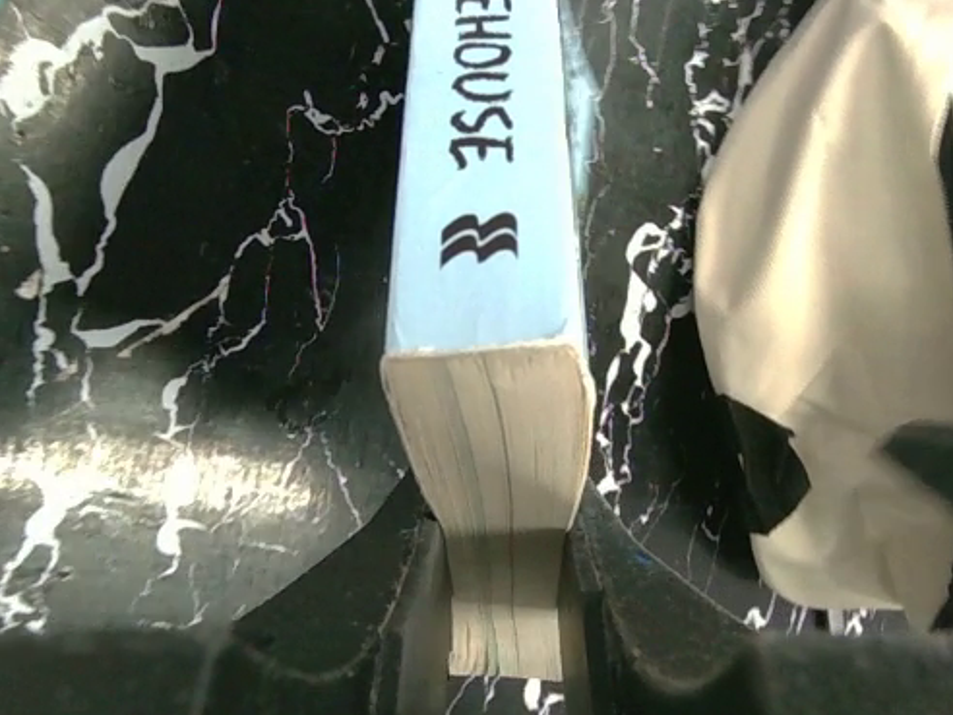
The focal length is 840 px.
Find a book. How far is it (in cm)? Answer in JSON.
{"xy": [485, 374], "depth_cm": 9.0}
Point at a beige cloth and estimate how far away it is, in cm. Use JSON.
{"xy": [828, 312], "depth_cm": 32.7}
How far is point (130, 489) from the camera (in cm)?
23.2
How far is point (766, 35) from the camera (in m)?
0.356
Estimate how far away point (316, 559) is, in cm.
27.1
